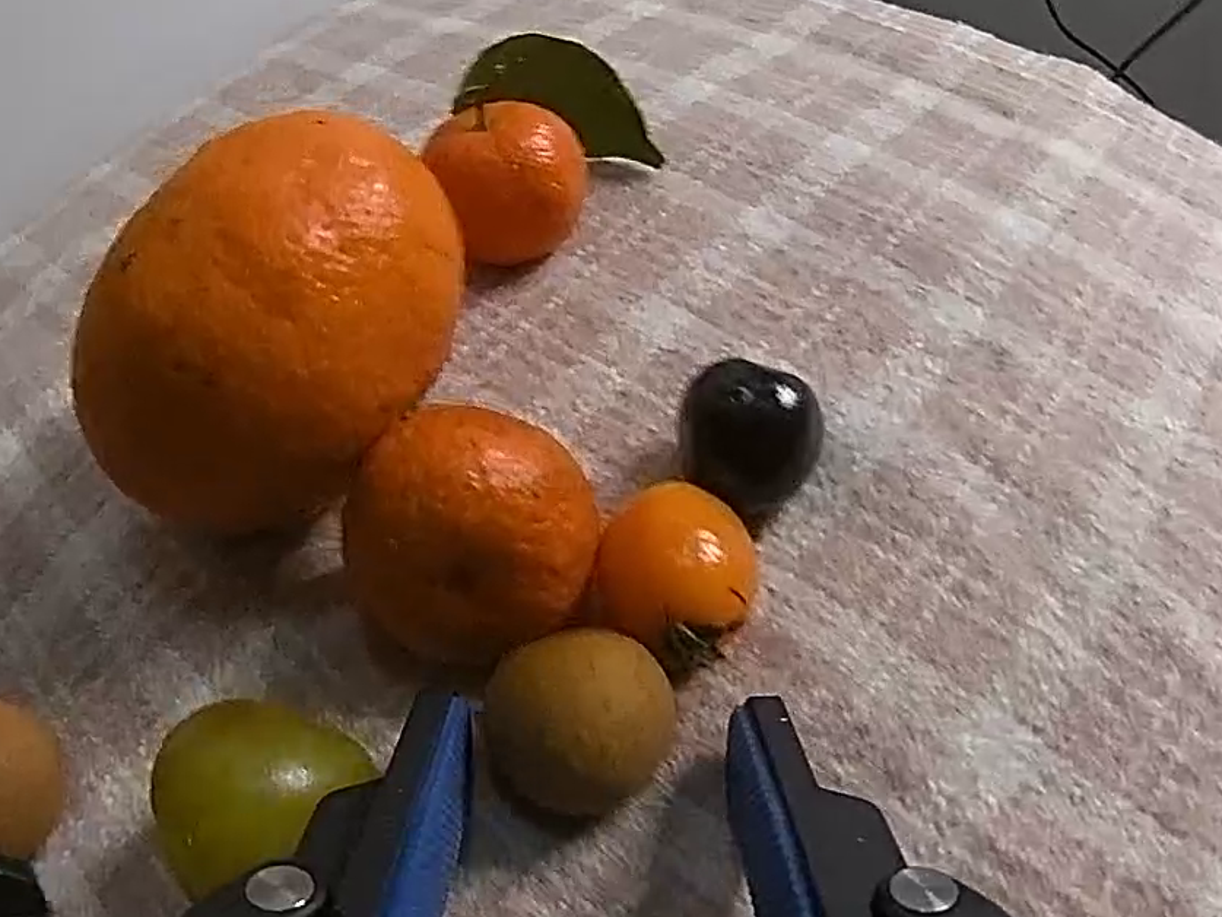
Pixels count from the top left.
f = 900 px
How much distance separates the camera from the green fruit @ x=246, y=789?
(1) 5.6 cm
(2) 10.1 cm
2
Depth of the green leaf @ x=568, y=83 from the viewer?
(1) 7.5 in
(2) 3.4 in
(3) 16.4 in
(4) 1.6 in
1
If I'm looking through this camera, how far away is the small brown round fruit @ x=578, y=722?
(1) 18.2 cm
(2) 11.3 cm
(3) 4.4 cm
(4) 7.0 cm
2
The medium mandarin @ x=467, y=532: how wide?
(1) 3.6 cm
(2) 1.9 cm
1
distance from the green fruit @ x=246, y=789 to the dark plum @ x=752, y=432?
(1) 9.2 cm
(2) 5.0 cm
1
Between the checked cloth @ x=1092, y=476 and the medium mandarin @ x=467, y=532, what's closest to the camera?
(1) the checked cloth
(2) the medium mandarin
2
